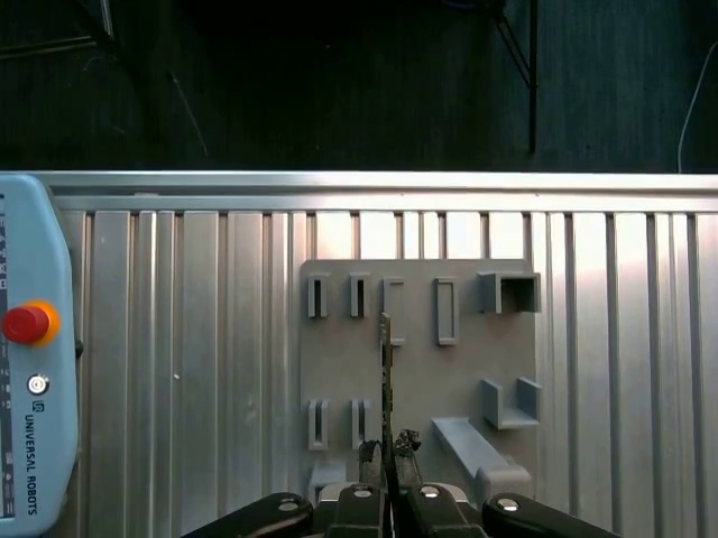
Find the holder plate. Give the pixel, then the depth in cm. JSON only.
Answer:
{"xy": [337, 370], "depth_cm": 39.2}

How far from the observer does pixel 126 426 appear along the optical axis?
390 millimetres

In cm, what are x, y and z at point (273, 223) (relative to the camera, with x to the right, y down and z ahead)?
(-7.6, -4.7, 40.2)

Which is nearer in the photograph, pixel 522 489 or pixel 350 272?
pixel 522 489

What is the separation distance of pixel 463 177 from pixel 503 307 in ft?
0.407

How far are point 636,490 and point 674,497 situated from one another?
0.118ft

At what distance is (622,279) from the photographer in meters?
0.411

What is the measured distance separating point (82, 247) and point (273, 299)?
176mm

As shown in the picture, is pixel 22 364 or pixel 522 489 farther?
pixel 22 364

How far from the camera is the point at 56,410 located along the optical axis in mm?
354

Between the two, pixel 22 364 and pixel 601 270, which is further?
pixel 601 270

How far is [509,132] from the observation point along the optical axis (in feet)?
4.193

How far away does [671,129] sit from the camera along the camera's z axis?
1.310 metres

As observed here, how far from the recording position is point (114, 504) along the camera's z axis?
1.272ft

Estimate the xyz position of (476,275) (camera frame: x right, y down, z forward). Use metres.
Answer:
(0.107, 0.000, 0.400)

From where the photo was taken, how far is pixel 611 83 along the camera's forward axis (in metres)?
1.307

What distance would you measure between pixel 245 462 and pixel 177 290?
0.537 ft

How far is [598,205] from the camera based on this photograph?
0.414 meters
